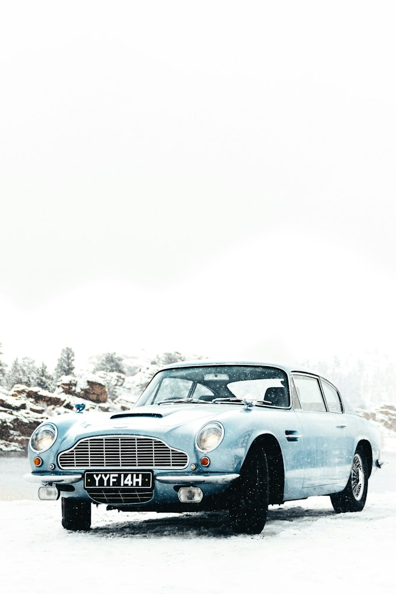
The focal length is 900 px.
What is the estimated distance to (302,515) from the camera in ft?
31.8

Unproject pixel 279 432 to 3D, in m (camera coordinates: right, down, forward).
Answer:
(0.74, 1.24, 8.30)

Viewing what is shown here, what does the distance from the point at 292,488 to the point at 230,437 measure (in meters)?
1.33

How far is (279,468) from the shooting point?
328 inches

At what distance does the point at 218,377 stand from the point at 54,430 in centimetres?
187

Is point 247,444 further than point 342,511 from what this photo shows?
No

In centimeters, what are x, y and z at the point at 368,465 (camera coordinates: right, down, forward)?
(202, 200, 1076)

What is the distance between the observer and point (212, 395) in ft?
30.1

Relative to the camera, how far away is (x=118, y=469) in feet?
24.9

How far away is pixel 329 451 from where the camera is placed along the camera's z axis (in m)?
9.48

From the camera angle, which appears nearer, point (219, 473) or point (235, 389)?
point (219, 473)

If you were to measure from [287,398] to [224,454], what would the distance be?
1.72 metres

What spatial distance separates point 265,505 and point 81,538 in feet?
5.22

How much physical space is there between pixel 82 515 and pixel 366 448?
3953 mm

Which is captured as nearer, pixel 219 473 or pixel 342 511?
pixel 219 473

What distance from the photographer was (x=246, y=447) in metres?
7.65

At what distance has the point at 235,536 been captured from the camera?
25.2ft

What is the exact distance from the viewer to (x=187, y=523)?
346 inches

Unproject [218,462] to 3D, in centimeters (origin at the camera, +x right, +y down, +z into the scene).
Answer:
(17, 135, 743)

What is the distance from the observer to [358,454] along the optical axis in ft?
34.5

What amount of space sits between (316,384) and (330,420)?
0.48 metres
